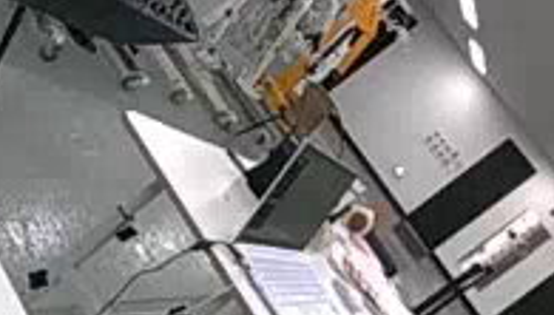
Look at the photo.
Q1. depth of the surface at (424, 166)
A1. About 9.01m.

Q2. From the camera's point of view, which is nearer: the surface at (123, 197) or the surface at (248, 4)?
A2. The surface at (123, 197).

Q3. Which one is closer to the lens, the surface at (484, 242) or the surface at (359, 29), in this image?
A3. The surface at (359, 29).

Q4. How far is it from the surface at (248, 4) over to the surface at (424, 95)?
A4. About 4.31m.

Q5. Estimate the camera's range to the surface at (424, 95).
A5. About 9.02m.

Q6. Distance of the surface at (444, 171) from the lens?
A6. About 8.94m.

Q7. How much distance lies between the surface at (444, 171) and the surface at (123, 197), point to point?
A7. About 6.94m.

